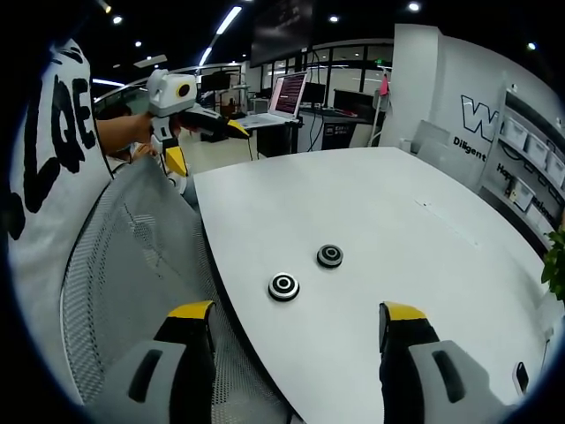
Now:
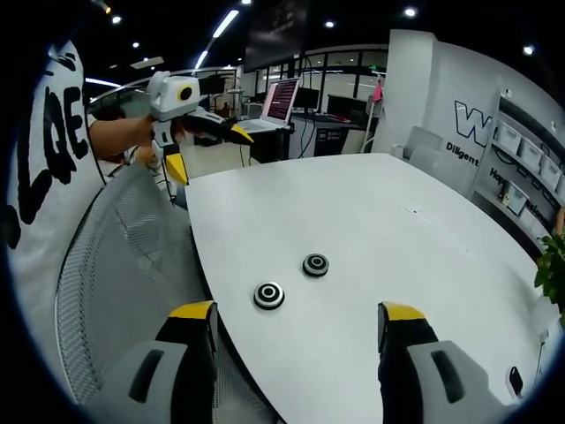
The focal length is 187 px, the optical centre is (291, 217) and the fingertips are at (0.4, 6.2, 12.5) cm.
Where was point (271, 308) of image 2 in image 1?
[286, 299]
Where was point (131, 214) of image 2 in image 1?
[137, 207]
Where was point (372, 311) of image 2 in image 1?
[375, 310]
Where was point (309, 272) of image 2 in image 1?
[323, 263]
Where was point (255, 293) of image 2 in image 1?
[270, 284]
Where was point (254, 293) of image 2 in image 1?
[269, 284]
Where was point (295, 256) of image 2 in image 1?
[308, 248]
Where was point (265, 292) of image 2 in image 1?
[280, 284]
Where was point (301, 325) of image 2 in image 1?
[316, 317]
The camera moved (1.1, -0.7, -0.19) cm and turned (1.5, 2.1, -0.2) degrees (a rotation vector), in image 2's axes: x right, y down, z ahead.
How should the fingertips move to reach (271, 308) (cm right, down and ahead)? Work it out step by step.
In image 1: (286, 299)
Lens distortion: small
Without the rotation = (286, 299) rotated by (-1.5, -2.1, 0.2) degrees = (279, 305)
Parallax in x = 279 - 271 = 8 px, too small to triangulate
Depth ≈ 24.2 cm
Right of the camera ≈ -2.8 cm
Down from the camera ≈ 12.9 cm
From the fingertips = (right, down, depth) - fingertips = (-2.8, 12.9, 24.2) - (0.4, 6.2, 12.5) = (-3.2, 6.7, 11.7) cm
Between the fingers? no
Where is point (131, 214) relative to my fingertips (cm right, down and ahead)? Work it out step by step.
In image 1: (137, 207)
Lens distortion: too large to triangulate
Depth ≈ 19.8 cm
Right of the camera ≈ -23.3 cm
Down from the camera ≈ -0.4 cm
From the fingertips = (right, down, depth) - fingertips = (-23.3, -0.4, 19.8) - (0.4, 6.2, 12.5) = (-23.7, -6.6, 7.3) cm
Between the fingers? no
